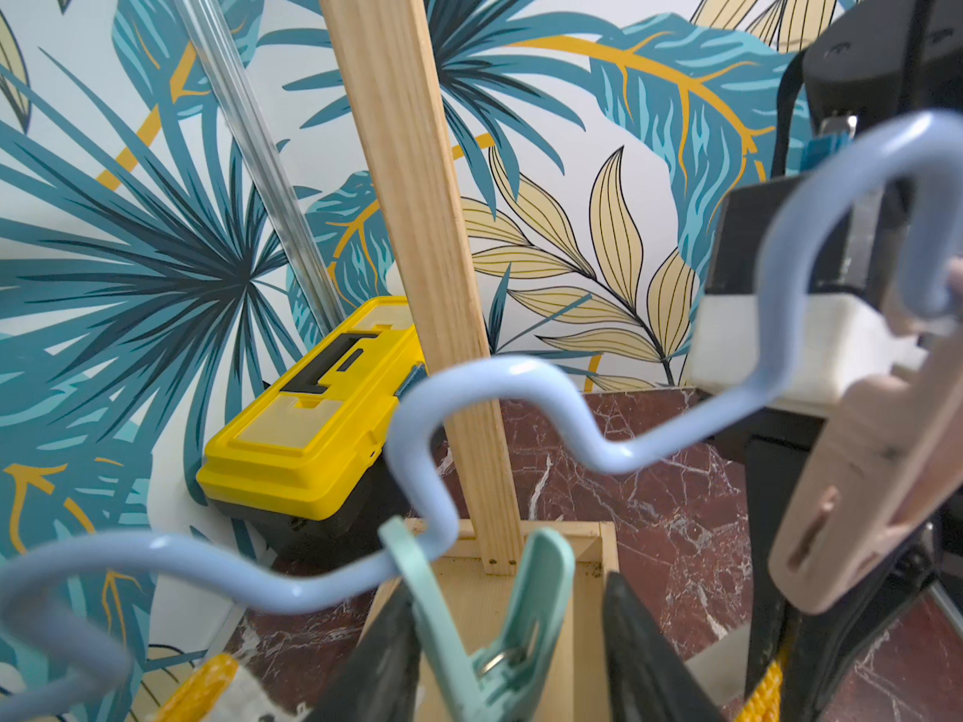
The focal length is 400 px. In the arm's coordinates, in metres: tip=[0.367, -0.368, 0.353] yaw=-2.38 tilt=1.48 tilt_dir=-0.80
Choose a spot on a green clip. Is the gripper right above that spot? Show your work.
Green clip: pixel (508, 695)
Where the gripper would land: (510, 588)
Error right in the picture ~ -0.002 m
Error up in the picture ~ -0.016 m
Picture right, in the arm's axes = (cos(yaw), sin(yaw)) = (cos(-2.38), sin(-2.38)) = (-0.724, -0.690)
Picture up, in the arm's axes = (-sin(yaw), cos(yaw)) = (0.690, -0.724)
Move = error right * picture right + error up * picture up = -0.002 * (-0.724, -0.690) + (-0.016) * (0.690, -0.724) = (-0.010, 0.013) m
Goal = tip + move = (0.367, -0.368) + (-0.010, 0.013) = (0.357, -0.355) m
Length of the move = sqrt((-0.010)**2 + 0.013**2) = 0.016 m
Lined up (within 0.02 m)? 0.016 < 0.02, so yes
